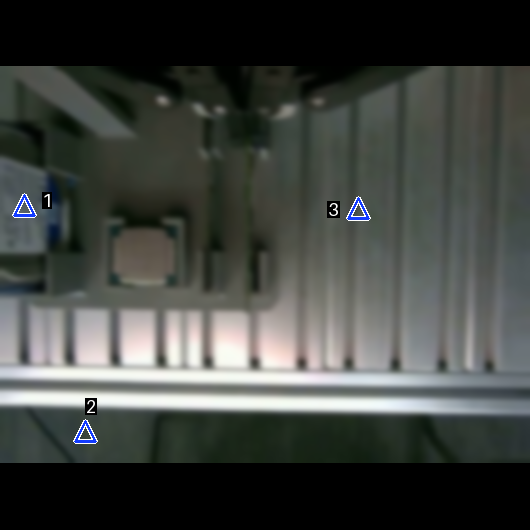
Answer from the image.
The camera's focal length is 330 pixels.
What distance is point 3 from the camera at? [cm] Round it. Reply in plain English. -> Relative to the camera, point 3 sits at a depth of 27 centimetres.
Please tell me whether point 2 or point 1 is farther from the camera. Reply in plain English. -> Looking at point 2 and point 1, the one further back is point 2.
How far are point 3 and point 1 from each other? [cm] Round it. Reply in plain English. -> The straight-line distance between point 3 and point 1 is 24 centimetres.
